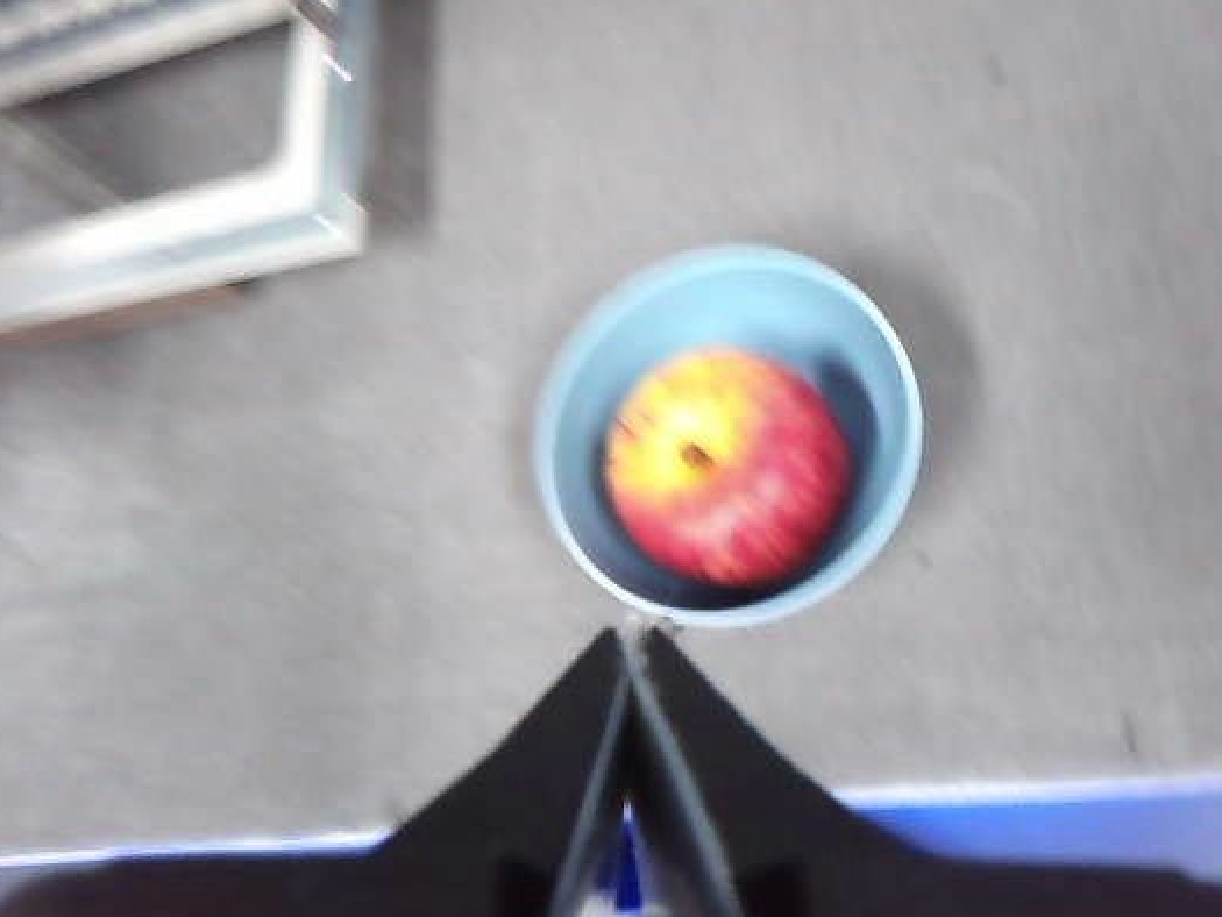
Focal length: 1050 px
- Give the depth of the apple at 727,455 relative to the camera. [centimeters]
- 31.1 cm
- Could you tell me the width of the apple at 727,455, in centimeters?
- 7.5 cm
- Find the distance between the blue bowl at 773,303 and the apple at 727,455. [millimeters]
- 68 mm
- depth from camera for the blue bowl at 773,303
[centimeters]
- 35.1 cm
